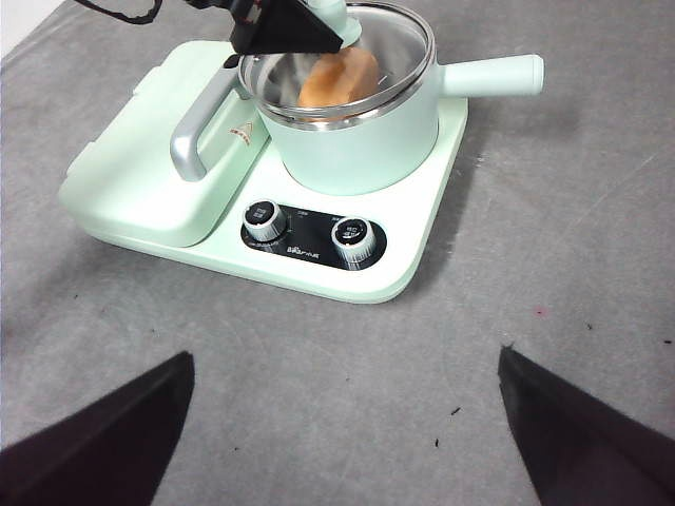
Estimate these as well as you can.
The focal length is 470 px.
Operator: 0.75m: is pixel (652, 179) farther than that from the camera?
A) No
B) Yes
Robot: A)
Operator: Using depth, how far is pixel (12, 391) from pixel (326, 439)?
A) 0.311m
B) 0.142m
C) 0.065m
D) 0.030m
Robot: A)
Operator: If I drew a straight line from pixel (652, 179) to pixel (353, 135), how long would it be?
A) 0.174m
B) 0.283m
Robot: B)
